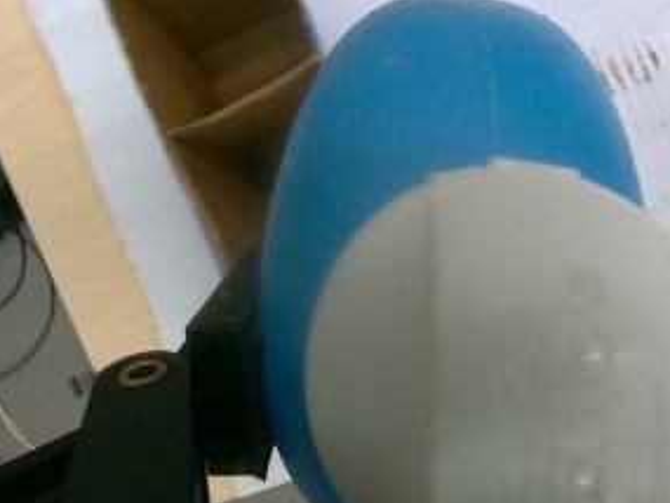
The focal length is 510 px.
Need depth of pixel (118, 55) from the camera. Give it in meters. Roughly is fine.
0.46 m
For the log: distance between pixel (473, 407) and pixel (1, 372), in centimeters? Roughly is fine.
145 cm
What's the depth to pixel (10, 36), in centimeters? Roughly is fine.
48 cm
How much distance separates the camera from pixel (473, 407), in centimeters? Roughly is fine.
6 cm
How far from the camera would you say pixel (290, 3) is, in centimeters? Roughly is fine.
41 cm
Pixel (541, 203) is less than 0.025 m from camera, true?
nope
